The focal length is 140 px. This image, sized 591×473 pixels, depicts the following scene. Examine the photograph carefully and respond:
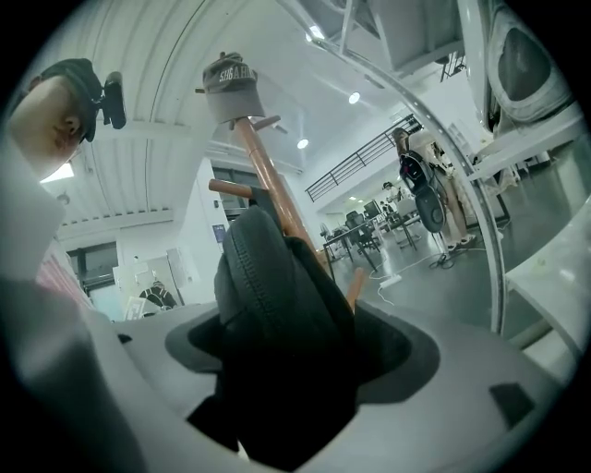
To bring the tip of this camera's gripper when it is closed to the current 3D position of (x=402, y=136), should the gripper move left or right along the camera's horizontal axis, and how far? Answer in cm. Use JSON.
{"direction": "right", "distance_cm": 115.8}

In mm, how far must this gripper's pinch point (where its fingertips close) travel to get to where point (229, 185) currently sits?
164

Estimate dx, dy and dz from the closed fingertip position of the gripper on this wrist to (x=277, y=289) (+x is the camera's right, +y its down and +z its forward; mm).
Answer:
(-3, -20, -28)

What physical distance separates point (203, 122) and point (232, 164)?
140.62 inches

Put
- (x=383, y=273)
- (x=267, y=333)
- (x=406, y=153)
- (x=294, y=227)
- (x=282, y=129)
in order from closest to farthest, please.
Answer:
(x=267, y=333), (x=294, y=227), (x=406, y=153), (x=383, y=273), (x=282, y=129)

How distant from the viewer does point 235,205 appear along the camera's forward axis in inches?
160.94

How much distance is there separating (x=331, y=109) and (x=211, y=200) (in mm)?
4904

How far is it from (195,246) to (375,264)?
11.152 feet

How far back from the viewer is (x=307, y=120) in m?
4.06

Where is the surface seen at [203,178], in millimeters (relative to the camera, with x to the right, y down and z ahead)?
(-2448, -1484, 3218)

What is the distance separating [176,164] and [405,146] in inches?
107.48

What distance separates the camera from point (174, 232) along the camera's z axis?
2225 mm

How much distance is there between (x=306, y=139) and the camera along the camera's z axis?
4793 mm

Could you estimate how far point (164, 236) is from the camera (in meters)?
2.04

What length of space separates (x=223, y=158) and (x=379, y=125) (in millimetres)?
5772

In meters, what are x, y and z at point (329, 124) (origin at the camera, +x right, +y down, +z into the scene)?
(1.296, -4.120, 4.364)

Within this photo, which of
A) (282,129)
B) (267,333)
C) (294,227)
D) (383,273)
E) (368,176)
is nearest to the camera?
(267,333)

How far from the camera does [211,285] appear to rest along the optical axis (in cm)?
235.7

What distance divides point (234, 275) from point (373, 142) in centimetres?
640.0

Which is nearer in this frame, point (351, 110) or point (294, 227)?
point (294, 227)

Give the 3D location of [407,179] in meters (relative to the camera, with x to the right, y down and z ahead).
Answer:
(1.215, -0.583, 1.201)

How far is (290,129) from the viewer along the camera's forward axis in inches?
165.44

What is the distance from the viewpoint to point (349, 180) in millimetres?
5255

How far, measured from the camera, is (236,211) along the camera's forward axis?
398.6 centimetres

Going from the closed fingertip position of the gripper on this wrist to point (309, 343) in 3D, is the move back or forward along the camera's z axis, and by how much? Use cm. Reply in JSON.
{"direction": "back", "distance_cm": 3.1}

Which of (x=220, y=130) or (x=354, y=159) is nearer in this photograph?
(x=220, y=130)
